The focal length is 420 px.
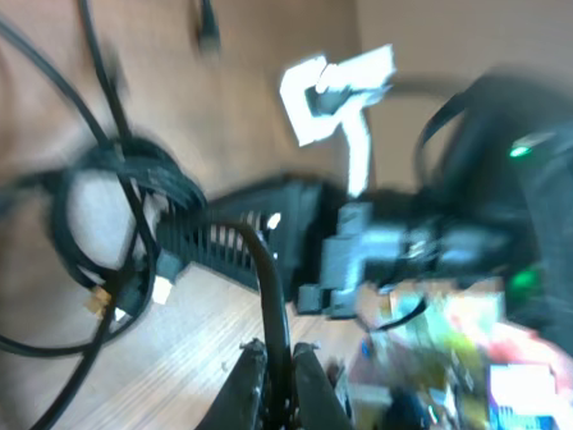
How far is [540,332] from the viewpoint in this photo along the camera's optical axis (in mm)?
233

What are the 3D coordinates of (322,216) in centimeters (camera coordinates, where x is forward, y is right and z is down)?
(21.6, 1.9, 0.1)

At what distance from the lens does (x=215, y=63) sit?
39.9 cm

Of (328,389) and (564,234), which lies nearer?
(328,389)

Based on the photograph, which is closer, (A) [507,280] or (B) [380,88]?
(B) [380,88]

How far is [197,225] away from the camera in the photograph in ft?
0.718

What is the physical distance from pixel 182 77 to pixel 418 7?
0.662 metres

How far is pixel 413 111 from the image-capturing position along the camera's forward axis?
884mm

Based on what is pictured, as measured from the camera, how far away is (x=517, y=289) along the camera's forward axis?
235 millimetres

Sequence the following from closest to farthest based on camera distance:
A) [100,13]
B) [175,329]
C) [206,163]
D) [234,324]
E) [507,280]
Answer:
[507,280] < [100,13] < [175,329] < [206,163] < [234,324]

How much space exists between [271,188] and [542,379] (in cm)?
256.5

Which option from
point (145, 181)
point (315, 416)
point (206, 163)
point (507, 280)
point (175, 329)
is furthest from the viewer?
point (206, 163)

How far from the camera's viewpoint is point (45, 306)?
9.38 inches

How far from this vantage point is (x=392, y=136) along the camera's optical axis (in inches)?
35.91

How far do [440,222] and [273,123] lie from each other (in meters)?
0.309

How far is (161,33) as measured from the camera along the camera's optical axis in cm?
33.5

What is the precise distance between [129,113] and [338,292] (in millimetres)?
205

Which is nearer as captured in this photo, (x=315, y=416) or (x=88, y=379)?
(x=315, y=416)

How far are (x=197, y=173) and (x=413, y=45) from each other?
665mm

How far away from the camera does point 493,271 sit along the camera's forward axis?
0.250 m

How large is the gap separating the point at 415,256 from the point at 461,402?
2572mm

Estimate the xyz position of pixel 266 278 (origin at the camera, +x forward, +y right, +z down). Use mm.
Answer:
(98, -5, 15)

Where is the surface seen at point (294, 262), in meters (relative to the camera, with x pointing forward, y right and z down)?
(0.212, 0.004, 0.024)
